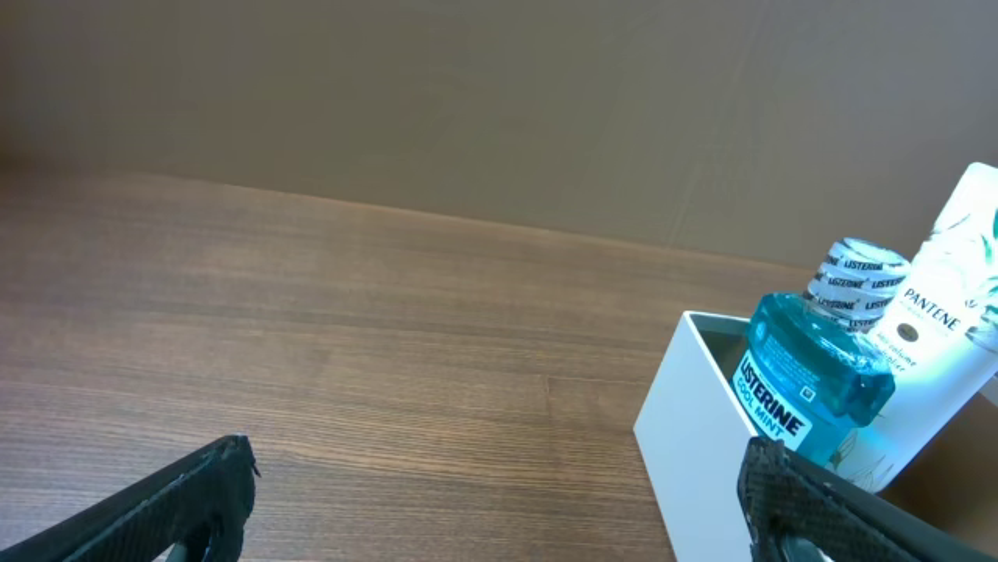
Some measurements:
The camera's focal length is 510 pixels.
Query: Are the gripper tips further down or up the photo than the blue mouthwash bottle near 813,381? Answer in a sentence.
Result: The gripper tips are further down in the photo.
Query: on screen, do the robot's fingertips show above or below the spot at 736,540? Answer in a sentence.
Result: In the picture, the robot's fingertips are above the spot at 736,540.
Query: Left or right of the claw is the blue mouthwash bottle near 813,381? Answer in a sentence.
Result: Relative to the gripper, the blue mouthwash bottle near 813,381 is on the right.
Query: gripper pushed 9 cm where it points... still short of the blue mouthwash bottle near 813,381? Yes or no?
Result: yes
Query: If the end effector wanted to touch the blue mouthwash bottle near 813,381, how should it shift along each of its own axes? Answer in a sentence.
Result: It's 14.9 cm to the right, 7.4 cm down and 12.2 cm forward in the gripper's frame.
